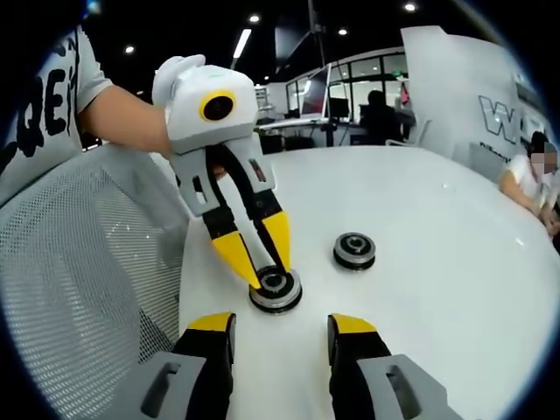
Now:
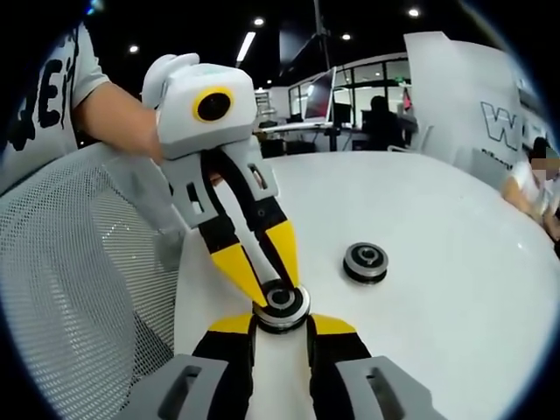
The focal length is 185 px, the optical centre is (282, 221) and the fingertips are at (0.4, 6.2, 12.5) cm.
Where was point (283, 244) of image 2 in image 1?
[277, 233]
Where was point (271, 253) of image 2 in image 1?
[267, 241]
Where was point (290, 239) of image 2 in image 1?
[284, 228]
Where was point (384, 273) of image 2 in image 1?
[372, 260]
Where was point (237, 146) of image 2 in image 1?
[239, 142]
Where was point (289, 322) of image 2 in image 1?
[282, 303]
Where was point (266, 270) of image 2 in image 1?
[262, 257]
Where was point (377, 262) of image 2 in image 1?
[365, 250]
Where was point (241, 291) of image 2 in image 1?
[239, 275]
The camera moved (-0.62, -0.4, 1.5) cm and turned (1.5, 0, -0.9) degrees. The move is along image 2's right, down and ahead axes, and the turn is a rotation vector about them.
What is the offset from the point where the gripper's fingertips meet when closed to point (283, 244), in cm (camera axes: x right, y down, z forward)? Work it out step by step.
Same point in image 1: (277, 233)
Lens distortion: small
Without the rotation = (277, 233) rotated by (-1.5, 0, 0.9) degrees = (277, 238)
Disparity in x = 277 - 283 = -6 px, too small to triangulate
Depth by eye: about 13.1 cm
Right of the camera = (x - centre x) * depth / focal length = (283 - 282) * 13.1 / 185 = 0.1 cm
Down from the camera = (y - centre y) * depth / focal length = (244 - 221) * 13.1 / 185 = 1.6 cm
From the fingertips = (right, down, depth) - fingertips = (0.1, 1.6, 13.1) - (0.4, 6.2, 12.5) = (-0.3, -4.6, 0.6) cm
Would the fingertips close on that exact spot? no
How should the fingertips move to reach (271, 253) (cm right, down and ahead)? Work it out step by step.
Same point in image 1: (267, 241)
Lens distortion: small
Without the rotation = (267, 241) rotated by (-1.5, 0, 0.9) degrees = (267, 246)
Disparity in y = 246 - 253 = -7 px, too small to triangulate
Depth by eye: about 13.4 cm
Right of the camera = (x - centre x) * depth / focal length = (271 - 282) * 13.4 / 185 = -0.8 cm
Down from the camera = (y - centre y) * depth / focal length = (253 - 221) * 13.4 / 185 = 2.3 cm
From the fingertips = (right, down, depth) - fingertips = (-0.8, 2.3, 13.4) - (0.4, 6.2, 12.5) = (-1.2, -3.9, 0.9) cm
Would the fingertips close on that exact spot? no
